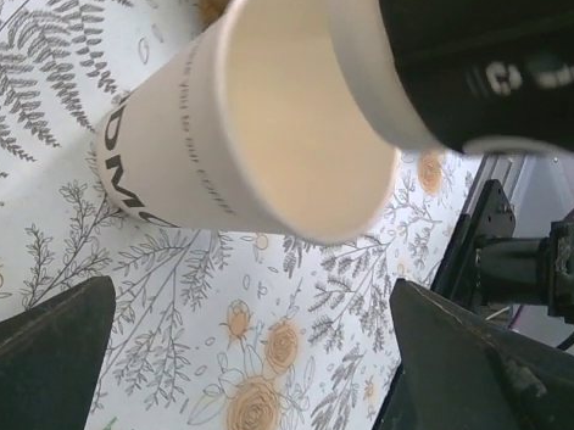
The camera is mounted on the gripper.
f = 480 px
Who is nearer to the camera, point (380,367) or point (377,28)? point (377,28)
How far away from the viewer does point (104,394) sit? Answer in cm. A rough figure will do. It's roughly 21 cm from the lens.
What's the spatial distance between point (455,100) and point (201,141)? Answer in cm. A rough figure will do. Around 8 cm.
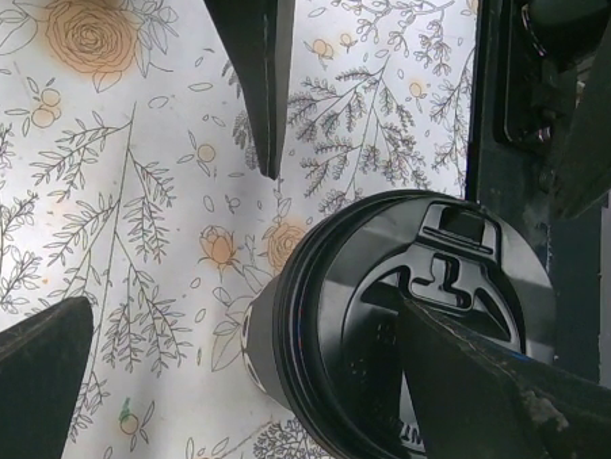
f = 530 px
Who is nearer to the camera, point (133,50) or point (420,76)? point (133,50)
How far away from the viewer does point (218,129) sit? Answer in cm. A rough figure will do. It's roughly 27 cm from the lens.
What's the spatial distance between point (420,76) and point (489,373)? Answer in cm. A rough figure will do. Around 28 cm.
